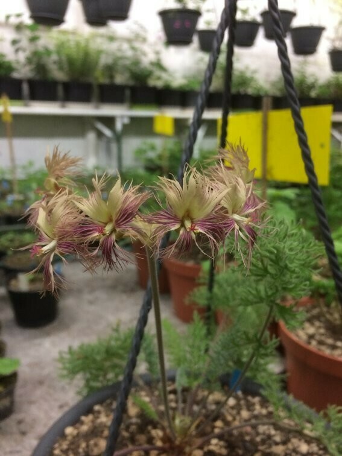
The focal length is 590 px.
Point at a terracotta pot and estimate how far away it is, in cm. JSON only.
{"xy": [183, 287], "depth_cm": 113.2}
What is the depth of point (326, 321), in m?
0.912
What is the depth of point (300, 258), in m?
0.609
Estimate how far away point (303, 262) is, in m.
0.612
